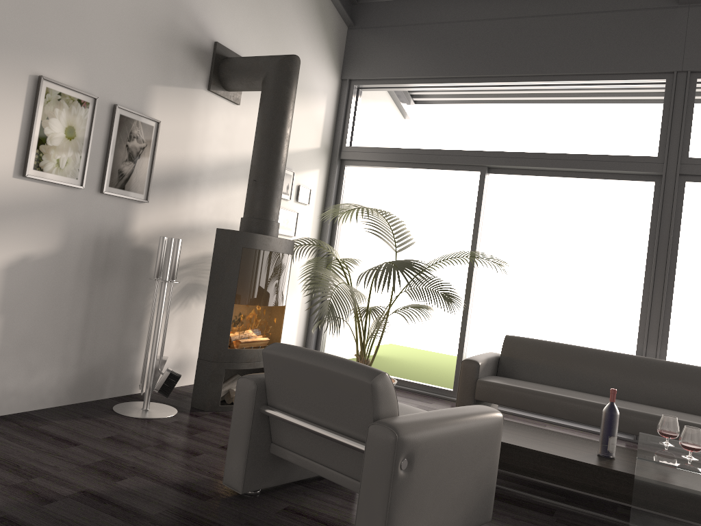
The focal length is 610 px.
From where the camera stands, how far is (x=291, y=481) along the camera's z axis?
291 centimetres

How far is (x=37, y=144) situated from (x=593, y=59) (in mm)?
4482

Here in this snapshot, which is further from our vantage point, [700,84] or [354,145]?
[354,145]

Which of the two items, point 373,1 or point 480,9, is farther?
point 373,1

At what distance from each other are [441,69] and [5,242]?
4.20m

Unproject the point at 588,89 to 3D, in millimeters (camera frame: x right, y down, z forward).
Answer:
(2725, -1719, 6949)

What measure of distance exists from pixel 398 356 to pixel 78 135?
551cm

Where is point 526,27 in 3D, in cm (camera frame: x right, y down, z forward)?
(163, -198, 564)

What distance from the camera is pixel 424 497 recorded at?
7.56ft

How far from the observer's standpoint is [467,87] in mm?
6019

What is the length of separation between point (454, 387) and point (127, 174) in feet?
11.4

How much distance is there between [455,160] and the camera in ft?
19.2

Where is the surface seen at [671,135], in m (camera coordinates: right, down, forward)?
(2.66, -0.86, 5.03)

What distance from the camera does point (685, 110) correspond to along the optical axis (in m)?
4.99

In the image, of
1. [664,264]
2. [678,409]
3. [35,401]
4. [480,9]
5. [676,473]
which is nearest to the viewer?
[676,473]

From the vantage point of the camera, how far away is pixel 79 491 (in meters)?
2.56

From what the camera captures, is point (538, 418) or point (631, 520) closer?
point (631, 520)

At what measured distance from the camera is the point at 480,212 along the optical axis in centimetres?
575

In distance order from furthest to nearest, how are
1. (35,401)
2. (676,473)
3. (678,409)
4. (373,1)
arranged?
1. (373,1)
2. (678,409)
3. (35,401)
4. (676,473)

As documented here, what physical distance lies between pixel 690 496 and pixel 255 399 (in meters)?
2.12

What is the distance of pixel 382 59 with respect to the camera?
6.28 meters

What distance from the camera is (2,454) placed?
9.35 ft

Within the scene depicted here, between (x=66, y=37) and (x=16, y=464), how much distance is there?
234cm
